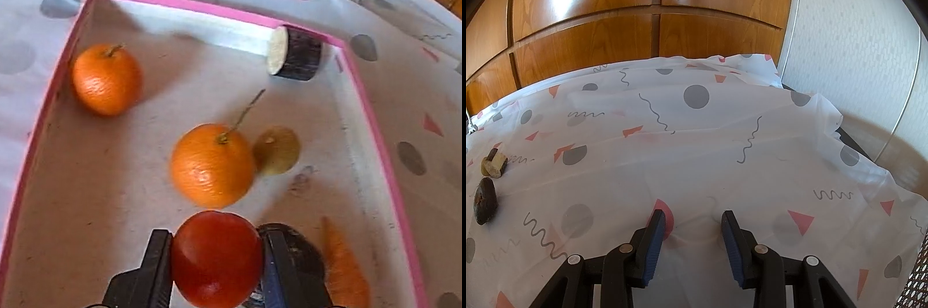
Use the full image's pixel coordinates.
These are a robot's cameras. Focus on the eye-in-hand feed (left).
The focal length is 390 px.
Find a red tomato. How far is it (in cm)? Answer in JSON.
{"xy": [216, 260], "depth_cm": 10.3}
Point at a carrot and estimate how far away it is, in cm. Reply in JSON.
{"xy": [344, 266], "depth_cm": 17.6}
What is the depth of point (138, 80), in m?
0.197
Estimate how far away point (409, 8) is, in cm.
43.1
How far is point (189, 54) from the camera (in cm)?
25.8
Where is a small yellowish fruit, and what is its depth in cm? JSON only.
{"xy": [279, 150], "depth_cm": 20.1}
